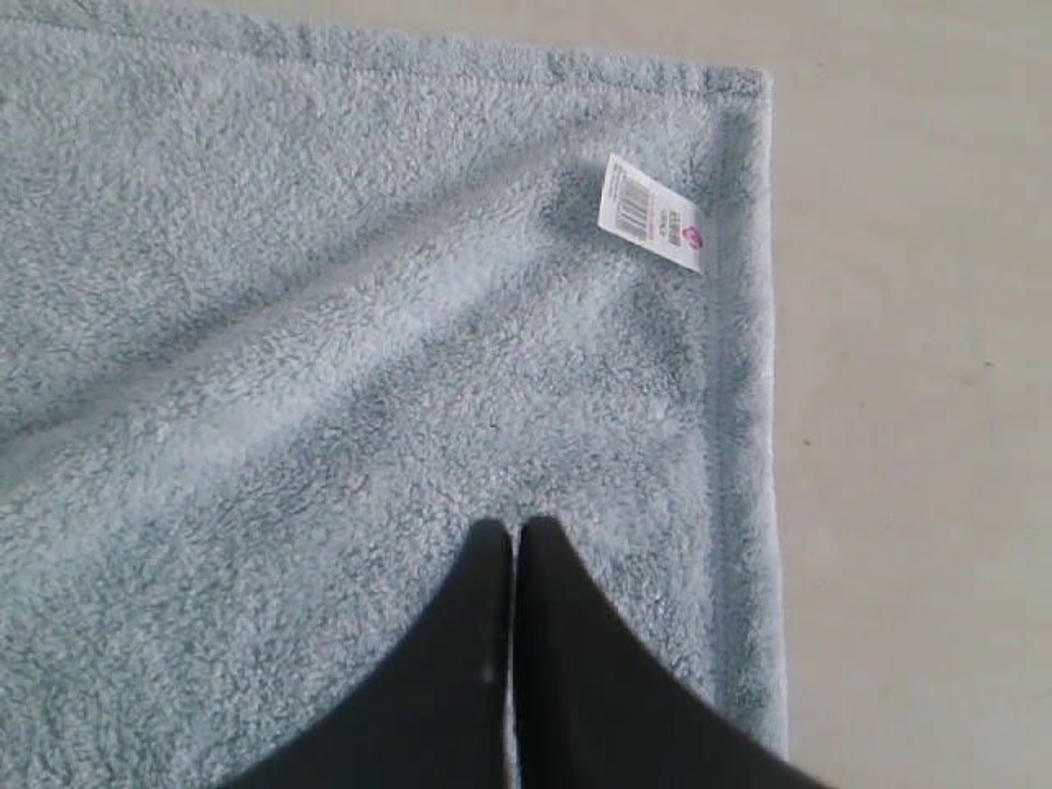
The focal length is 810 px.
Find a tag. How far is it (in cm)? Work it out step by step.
Pixel: (641, 209)
Opposite edges: (603, 189), (710, 239)
Apparent size = √((710 - 603)² + (239 - 189)²) = 118 px
Actual size ≈ 4.2 cm
Depth = focal length · actual size / apparent size = 810 · 4.2 / 118 = 28.8 cm
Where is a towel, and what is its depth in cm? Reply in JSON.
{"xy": [326, 324], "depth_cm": 24.5}
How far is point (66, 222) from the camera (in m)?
0.244
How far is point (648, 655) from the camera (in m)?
0.082
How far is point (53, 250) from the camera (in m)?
0.240
